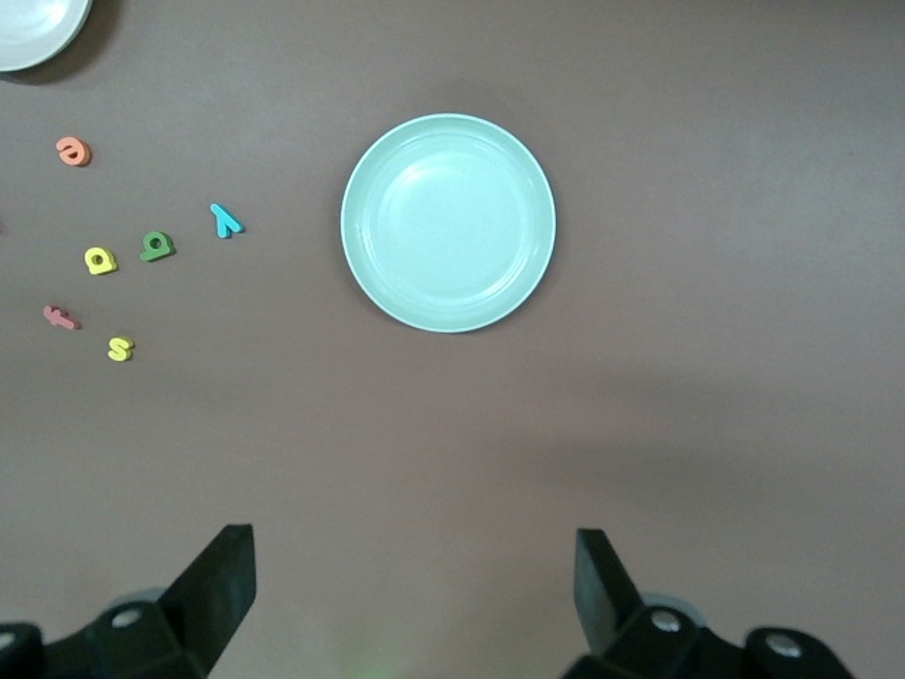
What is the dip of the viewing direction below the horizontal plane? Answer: 77 degrees
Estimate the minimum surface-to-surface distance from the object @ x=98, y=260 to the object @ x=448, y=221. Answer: 9.2 inches
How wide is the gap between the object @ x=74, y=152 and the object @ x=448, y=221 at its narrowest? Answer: 9.9 inches
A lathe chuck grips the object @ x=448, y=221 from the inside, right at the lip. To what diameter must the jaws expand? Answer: 7.4 inches
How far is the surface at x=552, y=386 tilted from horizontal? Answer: 0 degrees
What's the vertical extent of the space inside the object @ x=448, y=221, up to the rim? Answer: 0.6 inches
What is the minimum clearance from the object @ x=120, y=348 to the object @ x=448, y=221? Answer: 9.7 inches
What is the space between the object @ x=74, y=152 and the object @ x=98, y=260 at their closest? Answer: 3.1 inches
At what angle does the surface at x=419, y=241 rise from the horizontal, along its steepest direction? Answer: 2 degrees
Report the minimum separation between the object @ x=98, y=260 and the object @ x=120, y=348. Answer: 2.5 inches
